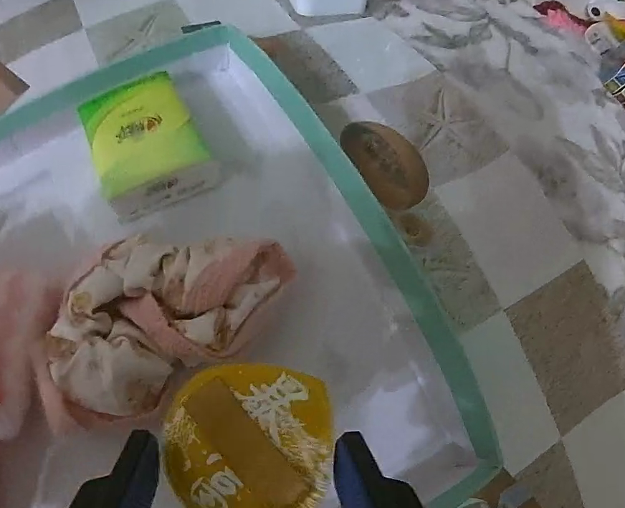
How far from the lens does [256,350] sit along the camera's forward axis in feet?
0.55

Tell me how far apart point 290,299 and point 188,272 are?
0.148 feet

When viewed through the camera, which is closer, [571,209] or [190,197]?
[190,197]

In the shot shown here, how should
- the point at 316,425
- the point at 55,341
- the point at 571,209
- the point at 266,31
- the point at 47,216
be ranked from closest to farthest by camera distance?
1. the point at 316,425
2. the point at 55,341
3. the point at 47,216
4. the point at 571,209
5. the point at 266,31

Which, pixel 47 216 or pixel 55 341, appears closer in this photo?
pixel 55 341

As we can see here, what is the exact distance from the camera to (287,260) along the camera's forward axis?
16.4 cm

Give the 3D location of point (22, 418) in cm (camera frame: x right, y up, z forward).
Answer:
(-10.6, -5.8, 12.8)

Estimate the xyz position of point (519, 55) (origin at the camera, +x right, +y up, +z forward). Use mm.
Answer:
(159, 153, 282)

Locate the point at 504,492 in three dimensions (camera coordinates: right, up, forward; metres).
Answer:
(0.089, -0.098, 0.159)

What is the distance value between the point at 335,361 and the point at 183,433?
0.236ft

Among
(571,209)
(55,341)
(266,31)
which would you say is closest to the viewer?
(55,341)

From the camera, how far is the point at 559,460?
6.57 inches

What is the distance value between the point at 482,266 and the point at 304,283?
3.41 inches

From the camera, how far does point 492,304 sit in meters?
0.19

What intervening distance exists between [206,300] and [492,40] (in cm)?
28.4

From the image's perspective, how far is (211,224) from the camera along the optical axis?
0.19m

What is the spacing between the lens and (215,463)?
0.368 ft

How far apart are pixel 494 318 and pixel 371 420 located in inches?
3.03

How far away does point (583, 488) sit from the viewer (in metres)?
0.16

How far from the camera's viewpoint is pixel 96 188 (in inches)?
7.42

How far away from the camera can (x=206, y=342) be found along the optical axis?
13.8cm

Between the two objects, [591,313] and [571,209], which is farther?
[571,209]

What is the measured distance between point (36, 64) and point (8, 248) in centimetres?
13.7
